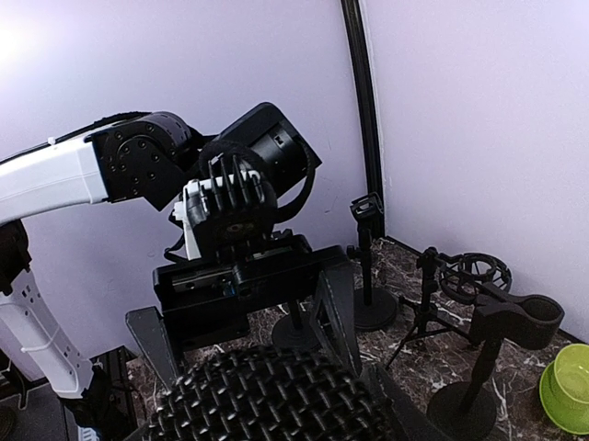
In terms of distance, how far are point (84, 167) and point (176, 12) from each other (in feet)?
1.404

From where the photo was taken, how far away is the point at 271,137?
22.8cm

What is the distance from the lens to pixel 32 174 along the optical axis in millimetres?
204

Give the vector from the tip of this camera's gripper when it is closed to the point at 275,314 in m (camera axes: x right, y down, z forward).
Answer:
(-0.022, 0.144, 0.549)

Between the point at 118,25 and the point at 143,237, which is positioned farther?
the point at 143,237

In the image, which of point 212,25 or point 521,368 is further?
point 212,25

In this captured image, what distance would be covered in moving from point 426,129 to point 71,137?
0.623 metres

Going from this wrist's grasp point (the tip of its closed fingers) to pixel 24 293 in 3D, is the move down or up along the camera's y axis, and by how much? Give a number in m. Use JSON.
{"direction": "down", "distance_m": 0.034}

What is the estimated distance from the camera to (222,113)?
0.575 metres

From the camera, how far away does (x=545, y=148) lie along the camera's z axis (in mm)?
381

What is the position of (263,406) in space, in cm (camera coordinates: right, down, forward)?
(-0.5, 4.1, 6.1)

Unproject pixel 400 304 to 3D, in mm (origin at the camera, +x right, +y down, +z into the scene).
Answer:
(232, 168, 593)

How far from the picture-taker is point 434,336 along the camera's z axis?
0.501 meters

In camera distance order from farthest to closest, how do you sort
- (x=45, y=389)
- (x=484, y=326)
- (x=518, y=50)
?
1. (x=45, y=389)
2. (x=518, y=50)
3. (x=484, y=326)

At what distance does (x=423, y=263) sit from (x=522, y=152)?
272 millimetres

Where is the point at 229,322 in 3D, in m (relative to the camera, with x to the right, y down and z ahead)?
(-0.038, 0.068, 0.201)

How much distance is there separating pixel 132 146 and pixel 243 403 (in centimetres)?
19.4

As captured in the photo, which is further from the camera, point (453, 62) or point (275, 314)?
point (275, 314)

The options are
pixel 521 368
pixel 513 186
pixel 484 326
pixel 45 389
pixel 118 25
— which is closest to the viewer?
pixel 484 326

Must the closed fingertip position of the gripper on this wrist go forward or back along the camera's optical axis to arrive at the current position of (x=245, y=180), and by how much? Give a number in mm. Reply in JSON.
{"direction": "forward", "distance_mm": 32}

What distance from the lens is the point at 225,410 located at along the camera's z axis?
0.061 m

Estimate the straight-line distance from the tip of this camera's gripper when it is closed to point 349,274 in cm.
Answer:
10.3

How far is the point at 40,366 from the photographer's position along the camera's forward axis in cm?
30.1

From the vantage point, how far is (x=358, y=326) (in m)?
0.552

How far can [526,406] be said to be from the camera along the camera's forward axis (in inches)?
12.70

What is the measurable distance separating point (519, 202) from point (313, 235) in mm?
477

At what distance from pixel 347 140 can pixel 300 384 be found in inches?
28.54
